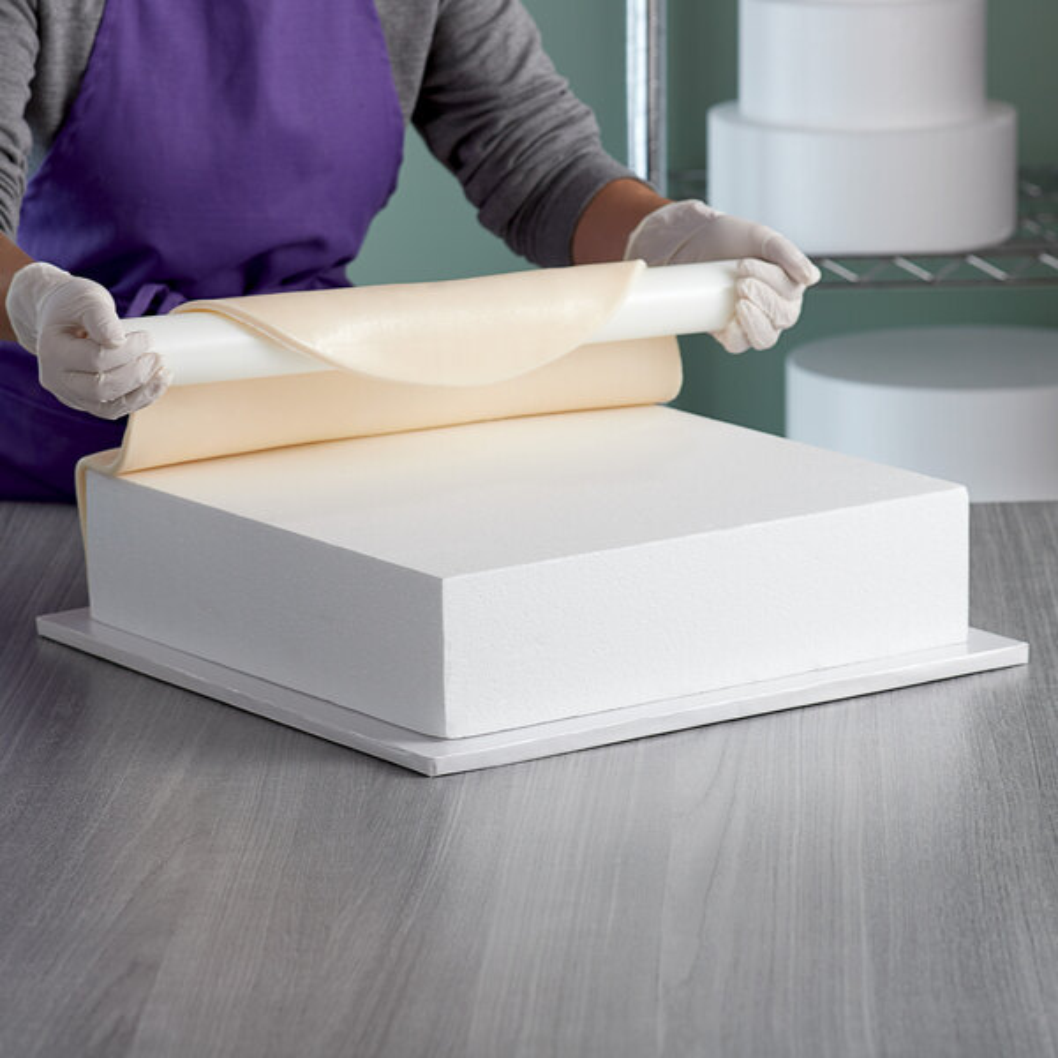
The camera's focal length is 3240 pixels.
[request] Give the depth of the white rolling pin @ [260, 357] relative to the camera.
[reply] 2.08 m.
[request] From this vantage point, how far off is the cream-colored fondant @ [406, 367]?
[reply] 2.13 m.
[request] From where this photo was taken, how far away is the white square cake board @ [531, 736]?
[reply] 1.93 m.
